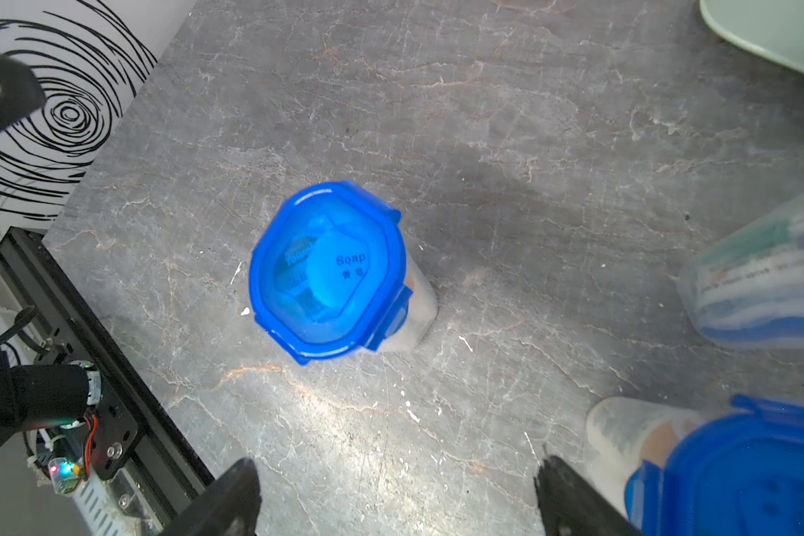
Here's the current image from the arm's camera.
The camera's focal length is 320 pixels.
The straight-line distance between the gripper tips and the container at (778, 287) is 201 mm.
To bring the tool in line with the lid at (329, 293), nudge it left.
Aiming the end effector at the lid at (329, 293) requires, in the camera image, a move up.
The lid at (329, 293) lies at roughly 159 mm from the camera.
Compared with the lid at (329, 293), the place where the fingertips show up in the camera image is lower.
